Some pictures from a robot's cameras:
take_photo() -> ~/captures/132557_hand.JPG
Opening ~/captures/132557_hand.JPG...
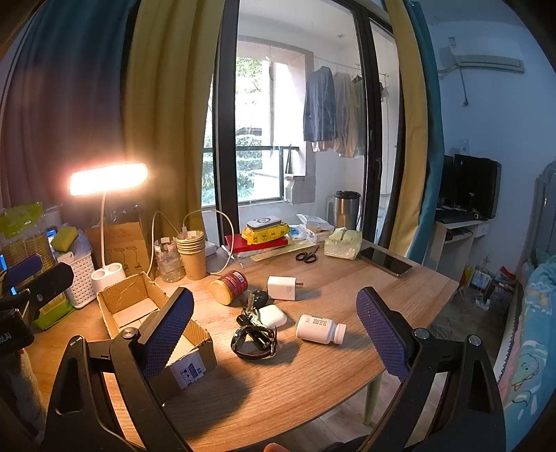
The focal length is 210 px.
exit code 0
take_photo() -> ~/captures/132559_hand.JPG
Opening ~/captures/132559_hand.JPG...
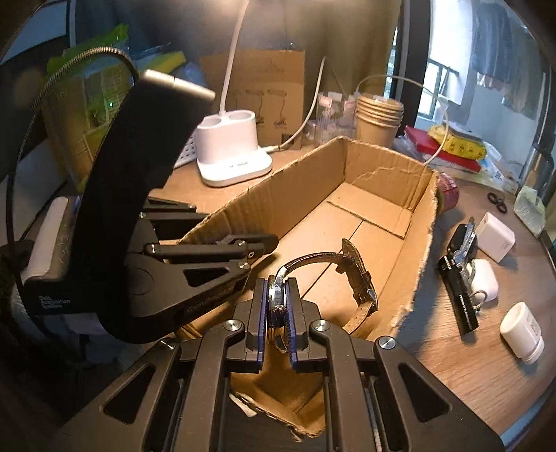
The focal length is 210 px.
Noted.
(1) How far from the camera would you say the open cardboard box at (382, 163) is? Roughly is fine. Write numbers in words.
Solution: twenty-three centimetres
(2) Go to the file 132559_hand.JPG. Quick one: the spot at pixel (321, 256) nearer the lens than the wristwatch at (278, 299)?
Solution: no
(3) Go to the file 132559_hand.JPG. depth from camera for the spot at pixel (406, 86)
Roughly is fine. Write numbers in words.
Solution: thirty-eight centimetres
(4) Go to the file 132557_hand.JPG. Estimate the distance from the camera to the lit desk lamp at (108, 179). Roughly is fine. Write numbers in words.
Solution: twenty-eight centimetres
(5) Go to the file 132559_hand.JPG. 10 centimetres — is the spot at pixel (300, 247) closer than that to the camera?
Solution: no
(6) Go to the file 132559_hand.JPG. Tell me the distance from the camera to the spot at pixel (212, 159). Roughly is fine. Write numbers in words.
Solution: twenty-nine centimetres
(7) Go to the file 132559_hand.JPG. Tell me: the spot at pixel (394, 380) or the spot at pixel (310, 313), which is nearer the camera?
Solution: the spot at pixel (394, 380)
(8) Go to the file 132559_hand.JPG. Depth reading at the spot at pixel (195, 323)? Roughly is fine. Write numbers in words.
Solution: fifteen centimetres
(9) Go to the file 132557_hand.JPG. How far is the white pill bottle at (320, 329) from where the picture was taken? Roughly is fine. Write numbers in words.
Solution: thirty centimetres
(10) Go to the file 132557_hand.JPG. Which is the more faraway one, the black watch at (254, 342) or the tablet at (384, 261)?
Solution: the tablet
